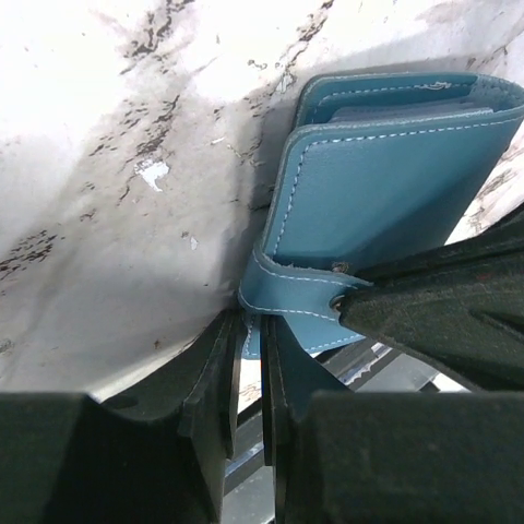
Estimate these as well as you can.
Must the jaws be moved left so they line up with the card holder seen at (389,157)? No
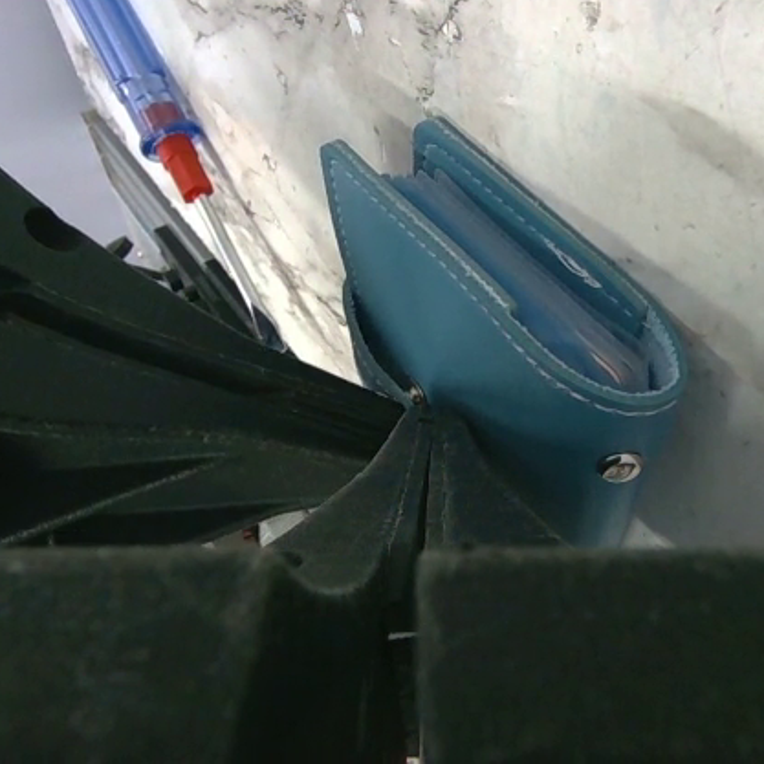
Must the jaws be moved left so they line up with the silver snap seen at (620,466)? No
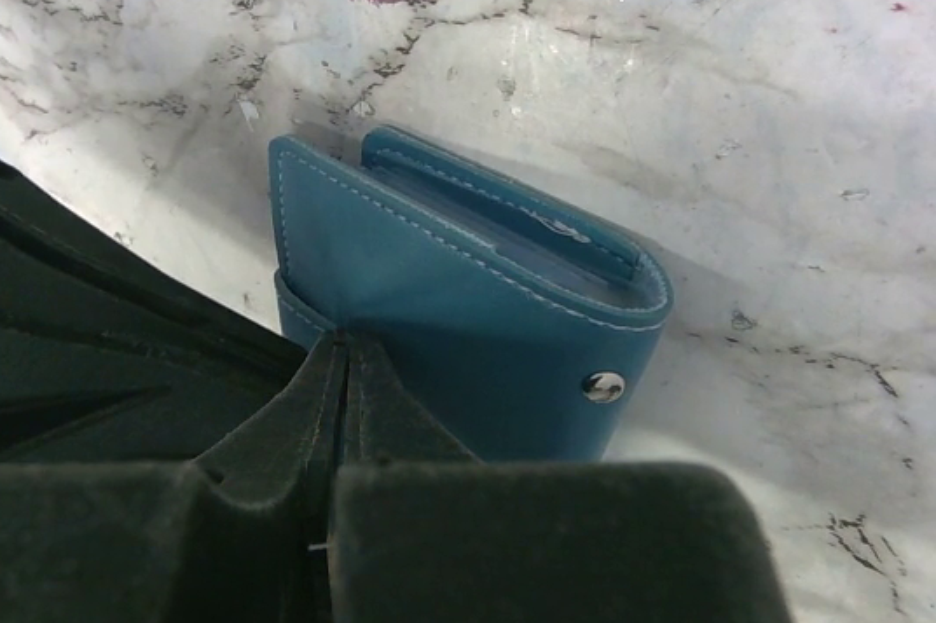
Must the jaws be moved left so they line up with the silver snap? No
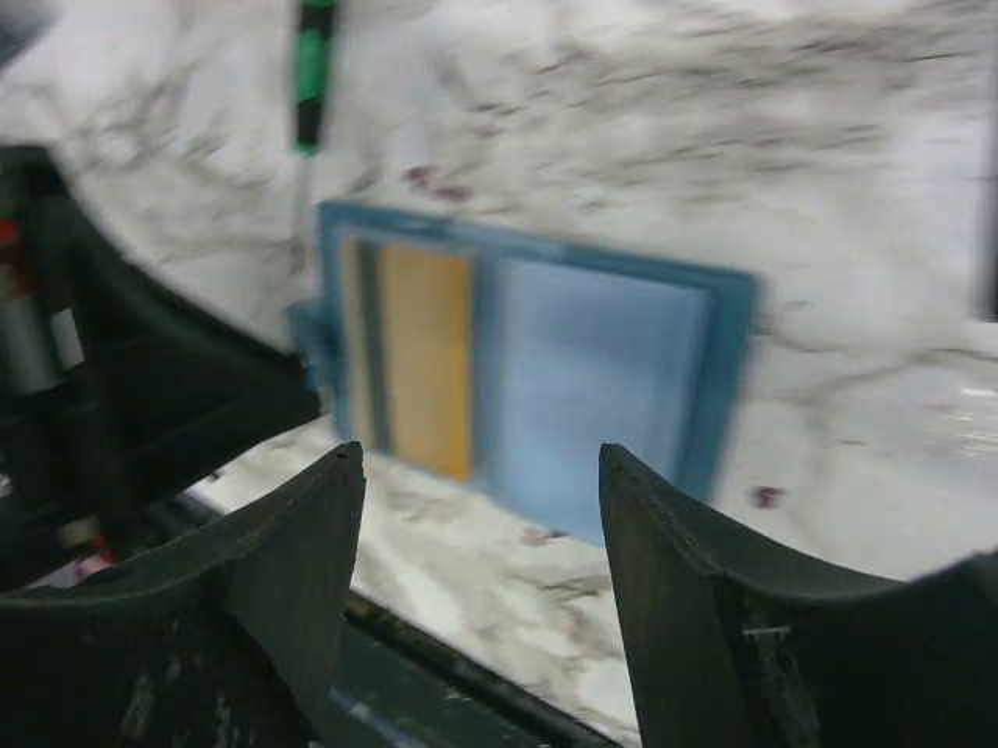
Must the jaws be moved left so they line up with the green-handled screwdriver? Yes
